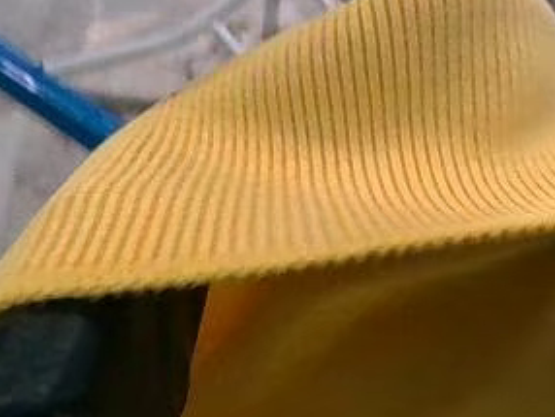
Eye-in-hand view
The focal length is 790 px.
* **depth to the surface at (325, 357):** 9.9 cm.
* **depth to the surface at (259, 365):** 9.9 cm.
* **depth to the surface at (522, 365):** 9.6 cm.
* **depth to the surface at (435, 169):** 8.1 cm.
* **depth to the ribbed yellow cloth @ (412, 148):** 8.2 cm.
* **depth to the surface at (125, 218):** 7.0 cm.
